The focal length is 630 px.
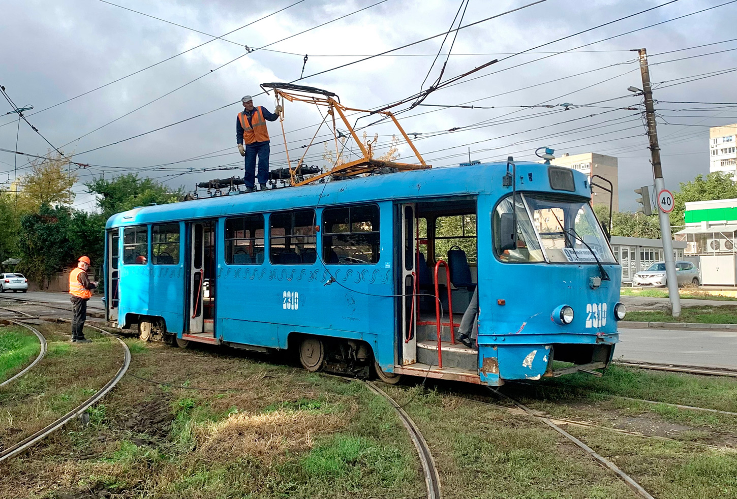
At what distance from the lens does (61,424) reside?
20.3ft

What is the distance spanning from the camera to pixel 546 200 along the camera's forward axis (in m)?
7.32

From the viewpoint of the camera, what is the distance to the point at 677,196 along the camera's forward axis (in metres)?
57.5

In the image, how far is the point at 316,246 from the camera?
28.8 feet

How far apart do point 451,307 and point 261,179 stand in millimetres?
5152

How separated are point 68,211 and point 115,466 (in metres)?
49.6

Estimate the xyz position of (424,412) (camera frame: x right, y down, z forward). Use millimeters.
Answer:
(593, 1724, 6641)

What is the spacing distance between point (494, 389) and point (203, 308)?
604 centimetres

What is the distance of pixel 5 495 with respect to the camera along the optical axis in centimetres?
444

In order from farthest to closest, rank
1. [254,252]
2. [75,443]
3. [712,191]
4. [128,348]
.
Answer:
[712,191], [128,348], [254,252], [75,443]

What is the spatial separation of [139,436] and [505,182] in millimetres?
4600

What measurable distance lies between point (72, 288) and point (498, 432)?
10.1 meters

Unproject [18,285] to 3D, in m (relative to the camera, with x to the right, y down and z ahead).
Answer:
(-22.50, 2.30, 40.41)

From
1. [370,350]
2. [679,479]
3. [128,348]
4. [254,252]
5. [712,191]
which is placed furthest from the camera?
[712,191]

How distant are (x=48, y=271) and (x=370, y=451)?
48.9 m

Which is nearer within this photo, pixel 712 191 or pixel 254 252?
pixel 254 252

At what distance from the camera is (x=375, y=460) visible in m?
5.14

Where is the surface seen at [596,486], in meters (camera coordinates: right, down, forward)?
(1.65, 1.71, 4.55)

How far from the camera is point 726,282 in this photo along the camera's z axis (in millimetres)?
32812

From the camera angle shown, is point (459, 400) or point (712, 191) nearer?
point (459, 400)

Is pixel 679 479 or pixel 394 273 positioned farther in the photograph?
pixel 394 273

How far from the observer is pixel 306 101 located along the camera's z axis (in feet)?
35.7

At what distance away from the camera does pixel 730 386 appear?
7828mm
